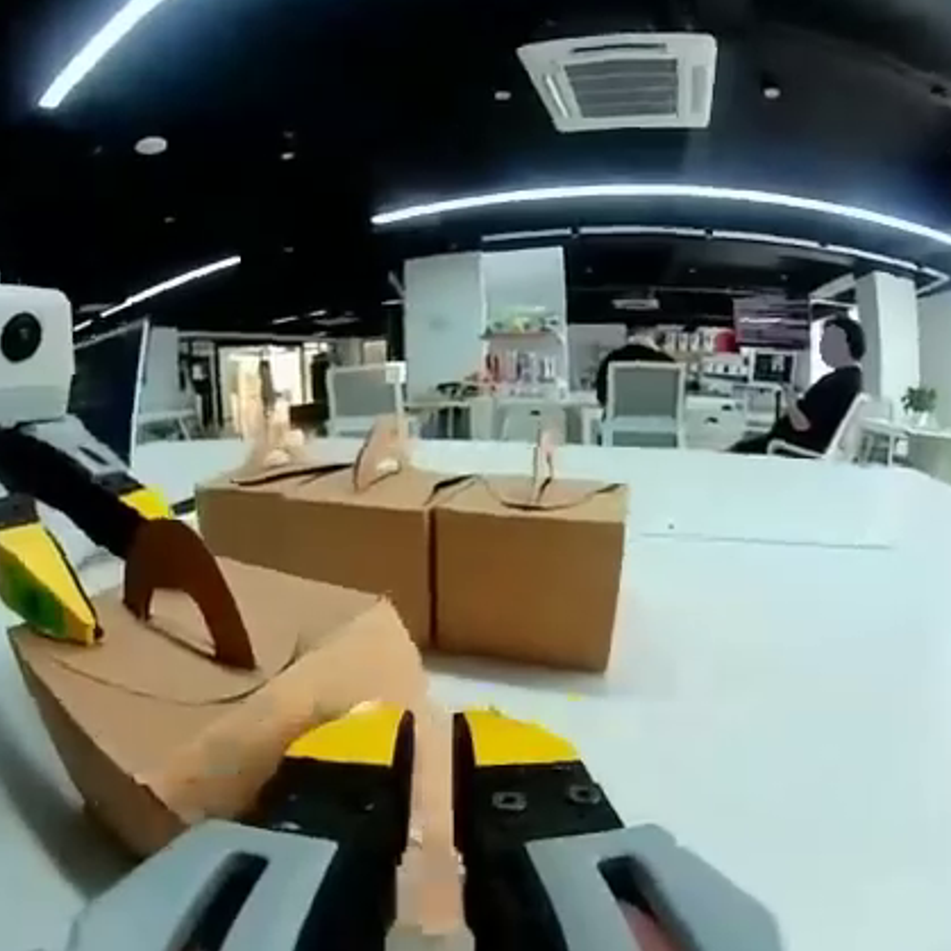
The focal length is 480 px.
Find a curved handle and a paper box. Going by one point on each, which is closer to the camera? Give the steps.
Curved handle: pixel (166, 557), depth ≈ 12.8 cm
Paper box: pixel (529, 545), depth ≈ 22.5 cm
Comparison: 12.8 < 22.5
Answer: curved handle
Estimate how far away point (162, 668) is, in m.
0.106
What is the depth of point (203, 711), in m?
0.091
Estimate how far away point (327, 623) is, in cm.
13.2
